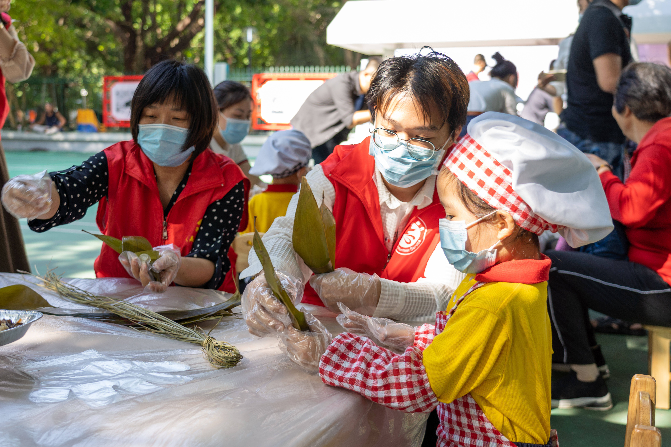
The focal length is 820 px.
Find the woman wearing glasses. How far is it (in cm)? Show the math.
Pixel: (379, 203)
Endpoints: (270, 336), (447, 58)
Apparent size = sqrt((447 - 270)^2 + (336 - 58)^2) = 330 px
True size: about 78.8 cm
Depth = focal length * true size / apparent size = 820 * 78.8 / 330 = 195.8 cm
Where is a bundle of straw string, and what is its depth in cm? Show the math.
Pixel: (147, 320)
Endpoints: (37, 276), (240, 358)
Apparent size = sqrt((240 - 37)^2 + (358 - 276)^2) = 219 px
True size: about 46.7 cm
Depth = focal length * true size / apparent size = 820 * 46.7 / 219 = 174.9 cm
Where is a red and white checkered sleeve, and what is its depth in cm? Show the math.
Pixel: (378, 373)
Endpoints: (325, 353), (437, 400)
Apparent size = sqrt((437 - 325)^2 + (400 - 353)^2) = 121 px
True size: about 22.0 cm
Depth = focal length * true size / apparent size = 820 * 22.0 / 121 = 149.1 cm
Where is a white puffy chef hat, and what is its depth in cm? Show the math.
Pixel: (533, 177)
Endpoints: (466, 135), (612, 228)
Apparent size = sqrt((612 - 466)^2 + (228 - 135)^2) = 173 px
True size: about 32.2 cm
Depth = focal length * true size / apparent size = 820 * 32.2 / 173 = 152.6 cm
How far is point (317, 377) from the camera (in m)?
1.525
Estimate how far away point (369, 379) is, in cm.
147.5
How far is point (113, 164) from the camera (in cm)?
230.5
